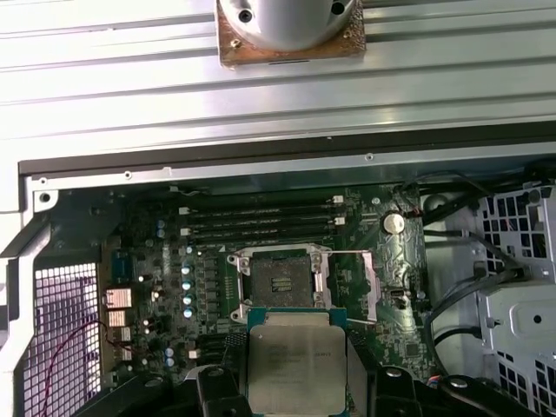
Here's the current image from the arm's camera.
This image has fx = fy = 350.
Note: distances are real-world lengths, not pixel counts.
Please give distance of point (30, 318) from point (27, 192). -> The distance is about 77 millimeters.
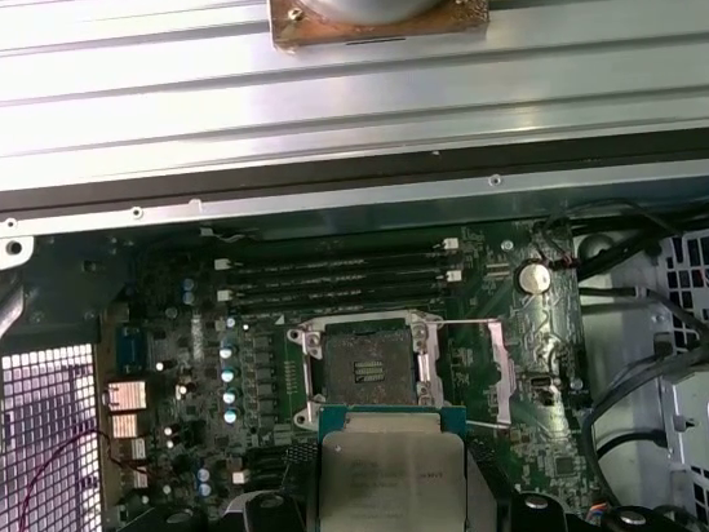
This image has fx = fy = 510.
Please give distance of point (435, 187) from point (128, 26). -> The distance is about 304 millimeters.
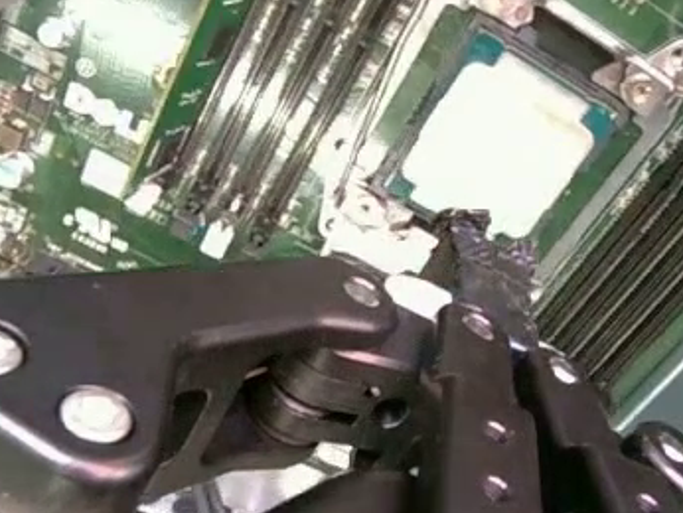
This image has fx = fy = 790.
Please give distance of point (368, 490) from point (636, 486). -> The distance is about 37 millimeters.
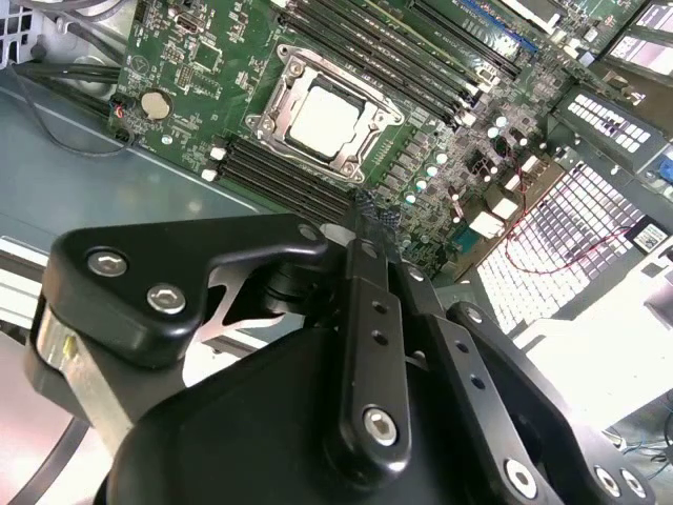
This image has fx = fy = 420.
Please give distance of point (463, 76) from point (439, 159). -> The distance is about 60 millimeters.
